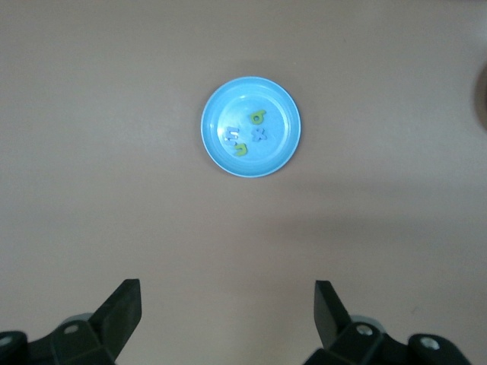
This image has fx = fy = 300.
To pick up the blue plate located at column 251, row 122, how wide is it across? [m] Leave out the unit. 0.199
